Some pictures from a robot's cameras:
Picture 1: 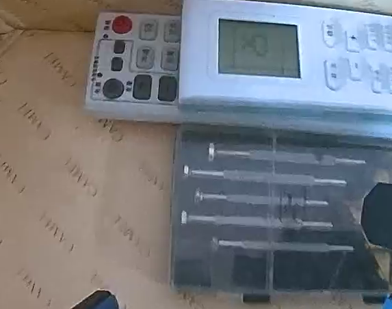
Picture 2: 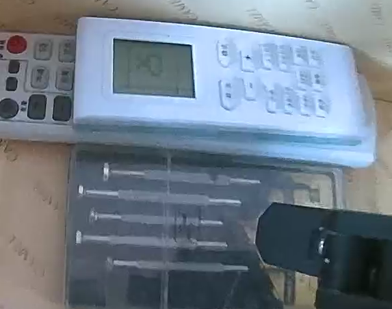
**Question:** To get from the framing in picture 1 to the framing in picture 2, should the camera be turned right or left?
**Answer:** Right

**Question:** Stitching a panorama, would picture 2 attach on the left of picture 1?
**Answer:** No

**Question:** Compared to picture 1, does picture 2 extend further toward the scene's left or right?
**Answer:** Right

